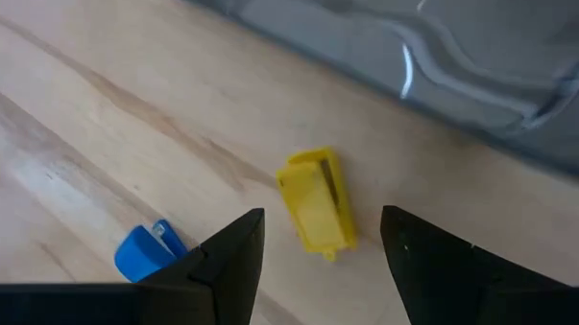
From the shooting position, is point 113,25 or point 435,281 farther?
point 113,25

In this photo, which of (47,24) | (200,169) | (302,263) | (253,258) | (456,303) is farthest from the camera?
(47,24)

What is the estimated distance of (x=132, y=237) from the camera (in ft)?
0.455

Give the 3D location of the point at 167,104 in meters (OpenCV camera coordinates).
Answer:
(-0.062, -0.030, 0.157)

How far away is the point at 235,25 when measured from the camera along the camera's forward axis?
0.139m

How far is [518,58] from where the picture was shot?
95mm

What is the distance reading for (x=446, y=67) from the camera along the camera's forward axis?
104 mm

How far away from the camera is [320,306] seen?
0.125m

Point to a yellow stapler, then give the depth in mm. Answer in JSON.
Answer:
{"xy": [318, 199], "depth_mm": 104}

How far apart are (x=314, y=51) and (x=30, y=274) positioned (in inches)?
9.47

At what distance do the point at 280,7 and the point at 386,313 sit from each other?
0.129 metres

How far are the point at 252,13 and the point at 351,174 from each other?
3.22 inches

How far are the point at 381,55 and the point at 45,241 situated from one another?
0.233 meters

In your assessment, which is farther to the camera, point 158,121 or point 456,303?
point 158,121

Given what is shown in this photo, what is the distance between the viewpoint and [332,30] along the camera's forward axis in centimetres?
12.1

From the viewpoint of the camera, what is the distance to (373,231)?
116mm

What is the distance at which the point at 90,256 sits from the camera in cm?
18.5

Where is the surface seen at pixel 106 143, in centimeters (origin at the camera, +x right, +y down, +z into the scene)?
(-10.4, -1.1, 17.7)
